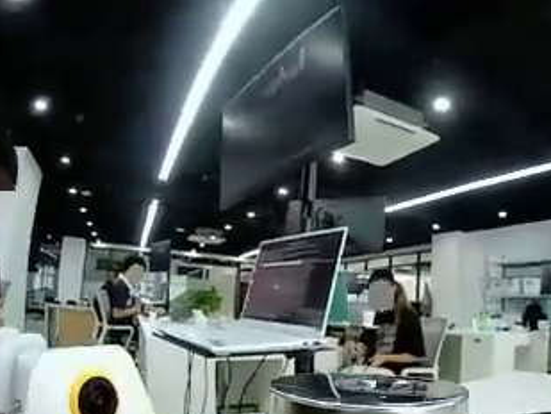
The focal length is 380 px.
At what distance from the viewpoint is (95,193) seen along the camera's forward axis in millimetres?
6023

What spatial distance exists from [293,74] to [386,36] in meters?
2.223

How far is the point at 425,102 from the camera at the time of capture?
336.7cm

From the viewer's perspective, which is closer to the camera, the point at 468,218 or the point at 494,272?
the point at 494,272

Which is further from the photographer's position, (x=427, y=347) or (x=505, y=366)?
(x=505, y=366)

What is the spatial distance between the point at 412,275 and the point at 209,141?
3725 mm

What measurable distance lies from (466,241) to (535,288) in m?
1.373

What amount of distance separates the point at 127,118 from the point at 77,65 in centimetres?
101.9

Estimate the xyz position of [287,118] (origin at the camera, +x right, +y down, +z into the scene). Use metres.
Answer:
(0.022, -0.203, 0.853)

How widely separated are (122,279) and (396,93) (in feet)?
10.260

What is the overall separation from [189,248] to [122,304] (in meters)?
3.001

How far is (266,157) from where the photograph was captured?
0.920 meters

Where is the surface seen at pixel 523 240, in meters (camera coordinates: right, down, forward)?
(3.621, 0.365, 4.687)

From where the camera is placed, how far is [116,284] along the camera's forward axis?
135.13 inches

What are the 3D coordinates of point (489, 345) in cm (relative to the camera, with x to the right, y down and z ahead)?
(186.2, 118.5, 275.4)

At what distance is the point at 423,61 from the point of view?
283.6 cm

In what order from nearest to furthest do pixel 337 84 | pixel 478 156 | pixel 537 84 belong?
pixel 337 84, pixel 537 84, pixel 478 156

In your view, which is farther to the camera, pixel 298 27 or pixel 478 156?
pixel 478 156

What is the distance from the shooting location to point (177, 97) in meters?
3.637

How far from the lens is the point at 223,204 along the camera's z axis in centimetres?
113.3

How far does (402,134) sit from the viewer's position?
10.368 ft

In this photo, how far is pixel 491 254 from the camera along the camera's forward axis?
5.066 m

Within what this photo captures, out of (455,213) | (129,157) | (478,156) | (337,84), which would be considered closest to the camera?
(337,84)
